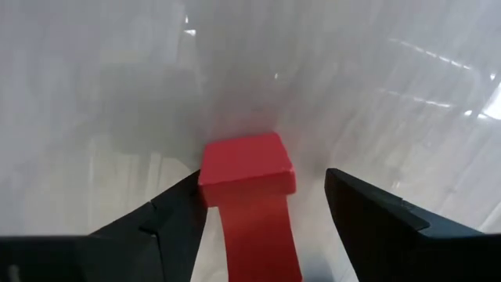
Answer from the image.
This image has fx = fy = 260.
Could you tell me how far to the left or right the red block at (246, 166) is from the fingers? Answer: 1.1cm to the left.
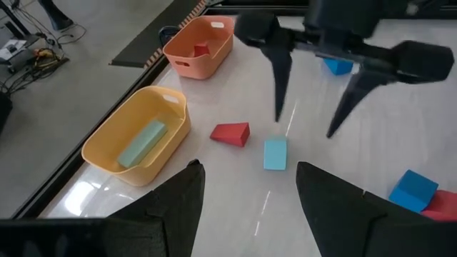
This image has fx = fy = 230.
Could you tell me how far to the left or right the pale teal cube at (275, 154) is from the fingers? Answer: 4.9cm to the right.
